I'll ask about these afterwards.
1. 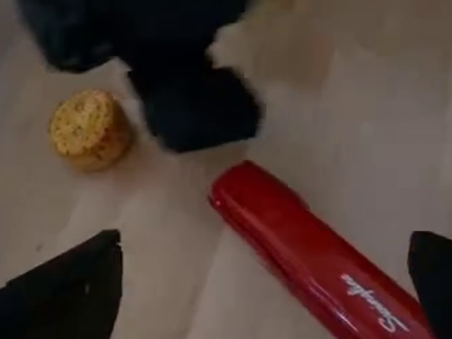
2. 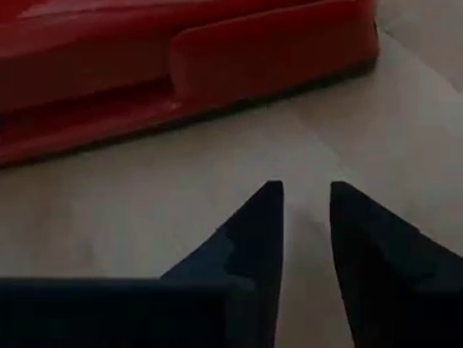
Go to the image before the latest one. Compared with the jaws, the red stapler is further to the right in the image.
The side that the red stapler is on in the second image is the left.
